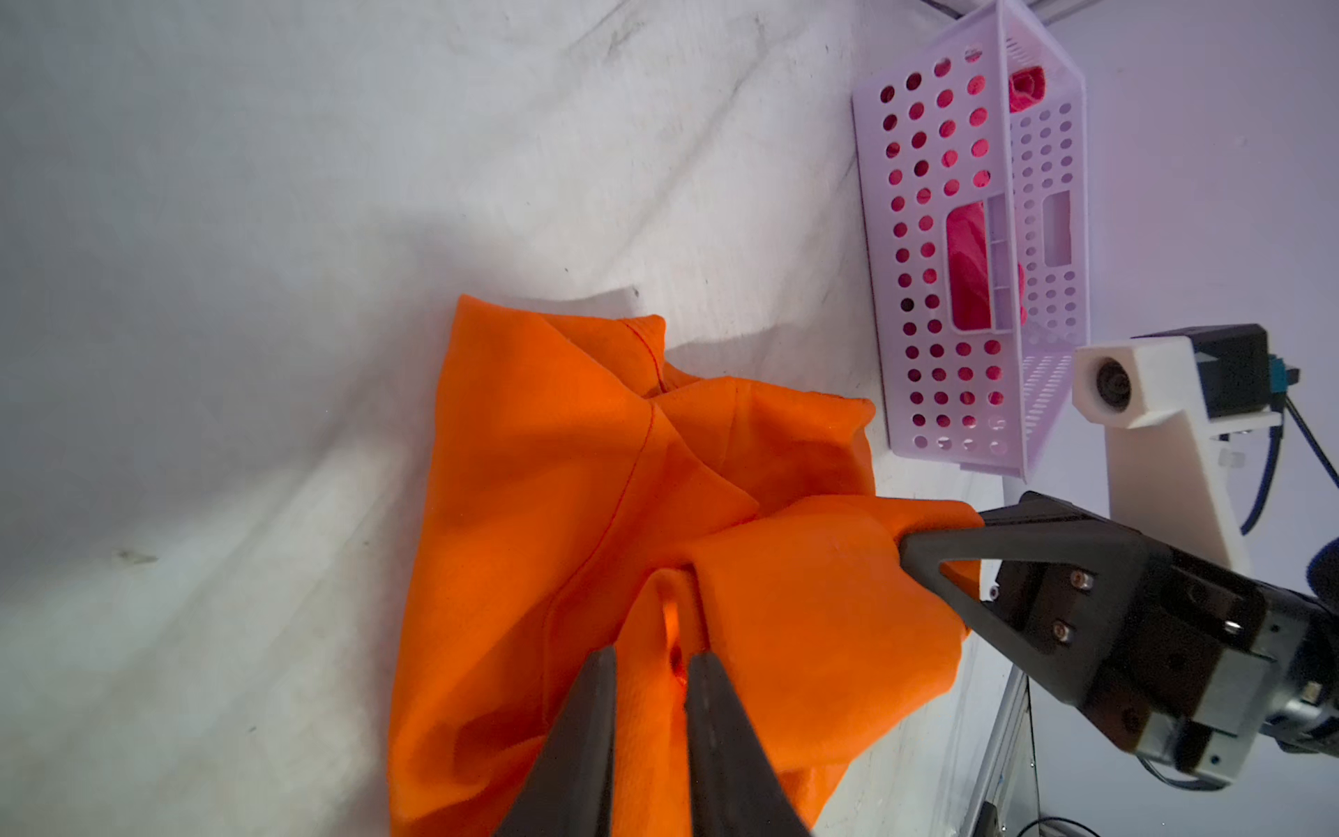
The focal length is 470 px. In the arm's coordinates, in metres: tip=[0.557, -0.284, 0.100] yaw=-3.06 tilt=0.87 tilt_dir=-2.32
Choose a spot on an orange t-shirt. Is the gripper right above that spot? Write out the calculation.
Orange t-shirt: pixel (569, 463)
Where the gripper would land: (527, 605)
Gap right in the picture ≈ 0.011 m
Gap up in the picture ≈ 0.039 m
Picture right, in the arm's axes = (cos(yaw), sin(yaw)) = (cos(-3.06), sin(-3.06)) = (-0.997, -0.082)
Picture up, in the arm's axes = (-sin(yaw), cos(yaw)) = (0.082, -0.997)
Move = gap right × picture right + gap up × picture up = 0.011 × (-0.997, -0.082) + 0.039 × (0.082, -0.997) = (-0.008, -0.040) m
Target = tip + move = (0.557, -0.284) + (-0.008, -0.040) = (0.549, -0.324) m
Length of the move = √((-0.008)² + (-0.040)²) = 0.041 m
Lined up (within 0.02 m)? 0.041 ≥ 0.02, so no
